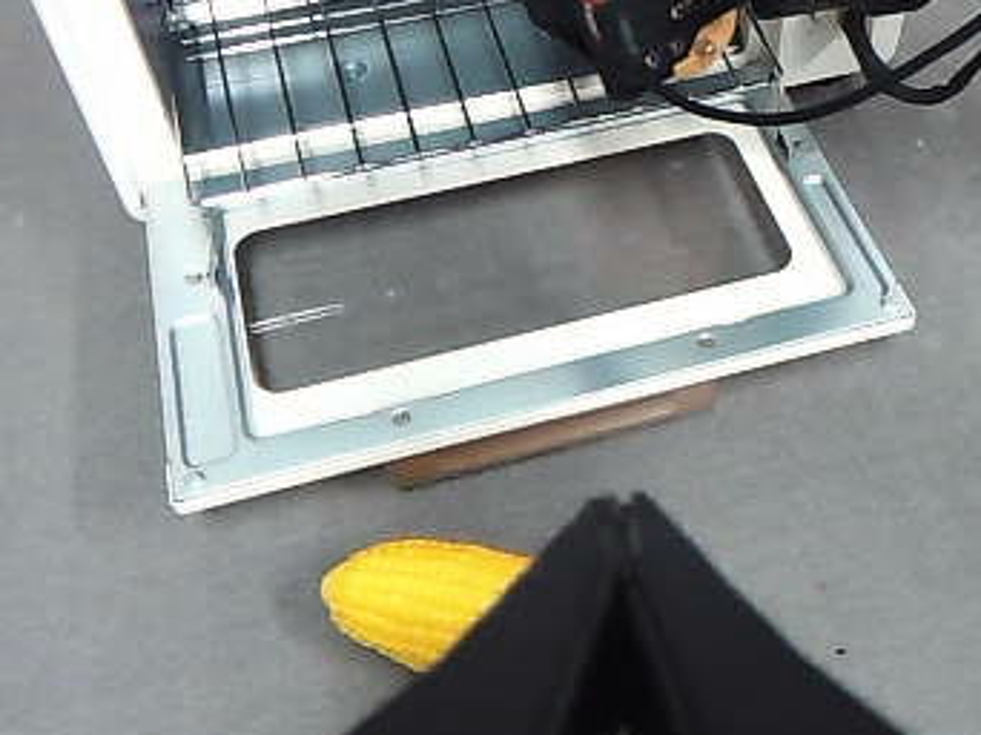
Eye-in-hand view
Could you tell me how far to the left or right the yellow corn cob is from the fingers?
Left by 2.9in.
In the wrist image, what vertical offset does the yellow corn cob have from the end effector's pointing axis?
Down by 7.5in.
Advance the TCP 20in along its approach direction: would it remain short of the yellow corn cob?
No.
